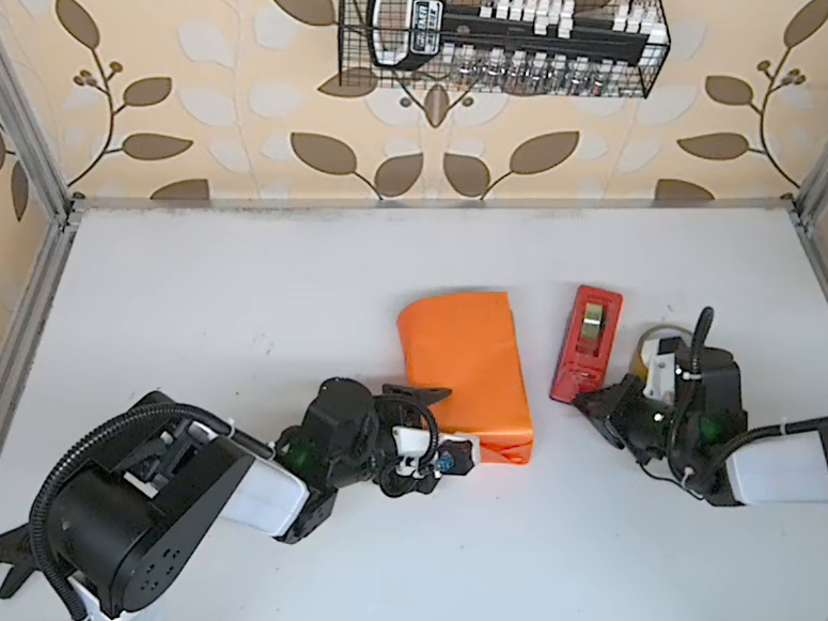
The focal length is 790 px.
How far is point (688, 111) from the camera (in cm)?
112.1
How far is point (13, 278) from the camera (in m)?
1.18
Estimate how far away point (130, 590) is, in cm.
48.2
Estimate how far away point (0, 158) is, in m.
1.12
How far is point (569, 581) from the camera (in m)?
0.91
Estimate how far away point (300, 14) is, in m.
1.01
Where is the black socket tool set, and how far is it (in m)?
(410, 22), 0.854 m
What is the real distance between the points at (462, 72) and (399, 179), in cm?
34.5
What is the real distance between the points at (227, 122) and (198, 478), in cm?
72.6
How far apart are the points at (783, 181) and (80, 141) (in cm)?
108.4
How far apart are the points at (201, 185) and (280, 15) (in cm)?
33.3
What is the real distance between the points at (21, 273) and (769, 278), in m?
1.12
